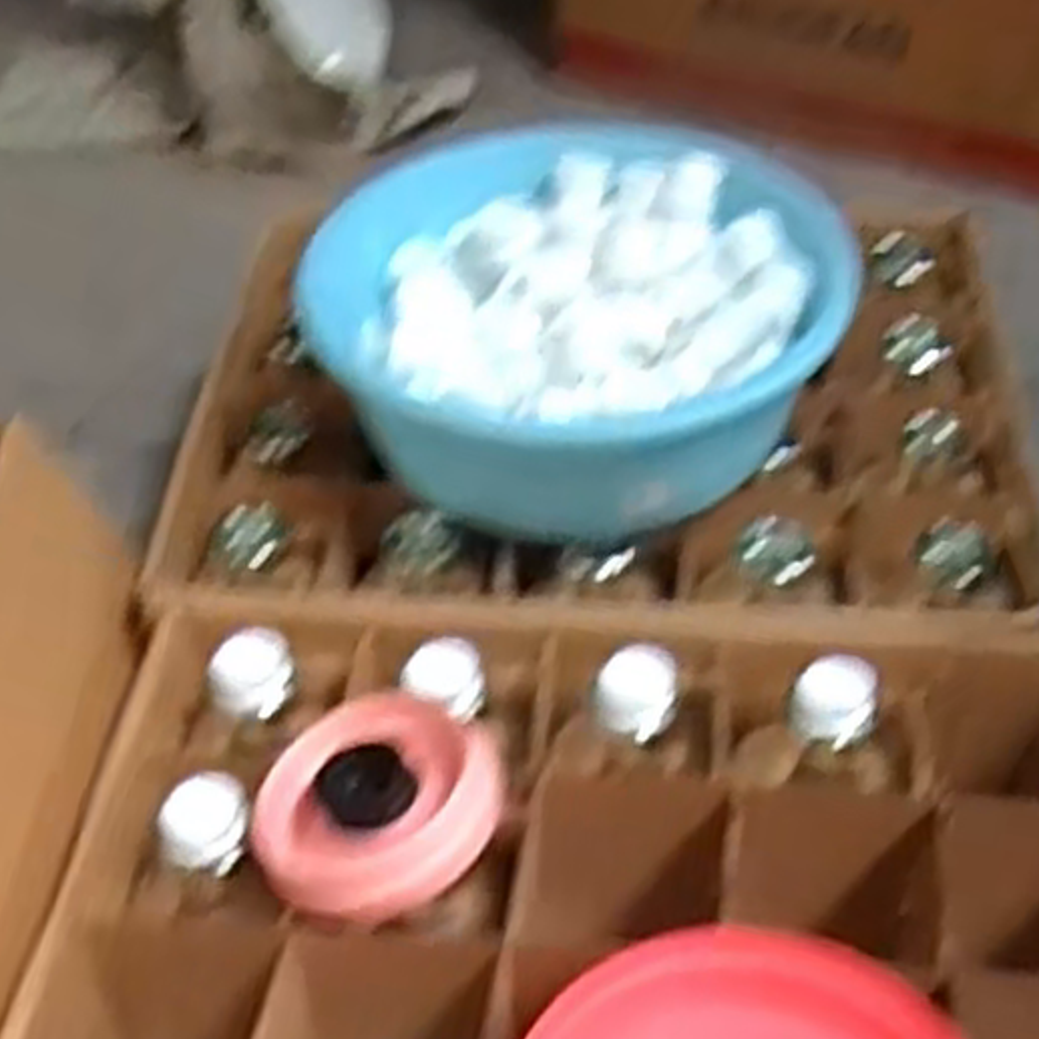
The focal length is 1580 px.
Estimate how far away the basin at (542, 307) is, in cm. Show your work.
Opposite edges: (292, 318), (855, 318)
Physical size: about 40.2 cm
Size in the image = 855 - 292 = 563 px
Distance = focal length * physical size / size in the image = 1580 * 40.2 / 563 = 112.8 cm
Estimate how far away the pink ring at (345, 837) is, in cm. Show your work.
Opposite edges: (251, 807), (505, 807)
Physical size: about 14.0 cm
Size in the image = 505 - 251 = 254 px
Distance = focal length * physical size / size in the image = 1580 * 14.0 / 254 = 87.1 cm
